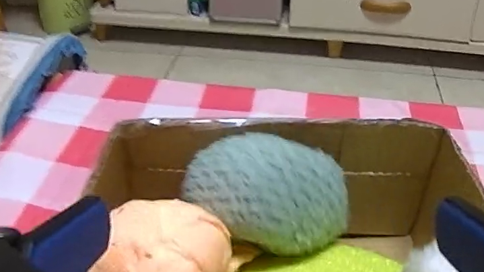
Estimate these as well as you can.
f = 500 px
Is the peach plush neither right of the centre nor in the exact middle of the photo?
a) no
b) yes
-> b
If a pointer landed on the peach plush when it was meant for the teal yarn ball, which direction would correct it, left or right?
a) left
b) right
-> b
